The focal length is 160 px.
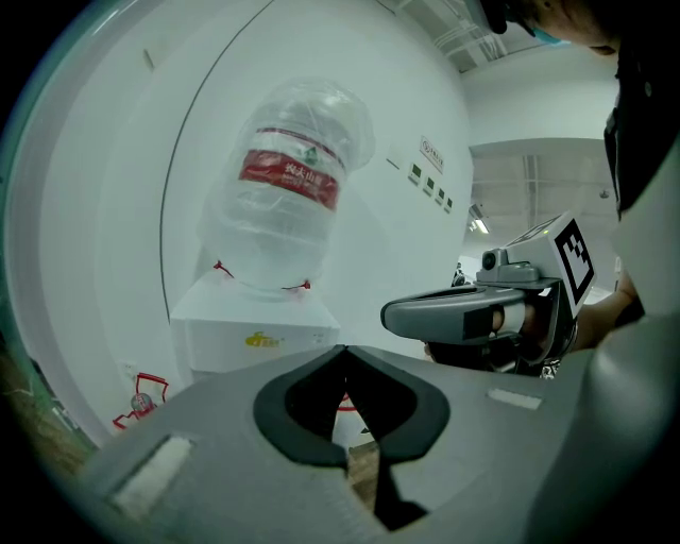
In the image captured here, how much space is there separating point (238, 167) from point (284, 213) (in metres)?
0.116

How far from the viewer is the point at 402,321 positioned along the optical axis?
4.21 inches

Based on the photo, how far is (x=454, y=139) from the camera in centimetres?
82.7

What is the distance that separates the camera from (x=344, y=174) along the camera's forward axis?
11.95 inches

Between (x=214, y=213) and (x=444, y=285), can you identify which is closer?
(x=214, y=213)

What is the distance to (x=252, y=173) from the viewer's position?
8.19 inches

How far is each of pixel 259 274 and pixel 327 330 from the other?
16.2 centimetres

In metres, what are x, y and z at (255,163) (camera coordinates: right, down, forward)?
(-0.133, -0.166, 0.206)

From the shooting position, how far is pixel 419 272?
0.854 metres

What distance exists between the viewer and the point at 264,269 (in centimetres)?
26.6

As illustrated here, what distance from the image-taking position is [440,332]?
9.6 centimetres

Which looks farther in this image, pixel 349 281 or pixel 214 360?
pixel 349 281

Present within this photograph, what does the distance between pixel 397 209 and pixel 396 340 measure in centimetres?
73.6

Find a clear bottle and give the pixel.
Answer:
(288,203)

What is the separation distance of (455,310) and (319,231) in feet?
0.828

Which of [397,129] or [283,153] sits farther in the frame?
[397,129]

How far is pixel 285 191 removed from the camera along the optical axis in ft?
0.737

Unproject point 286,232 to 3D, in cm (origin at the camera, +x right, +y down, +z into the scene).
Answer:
(-8.9, -6.1, 24.8)
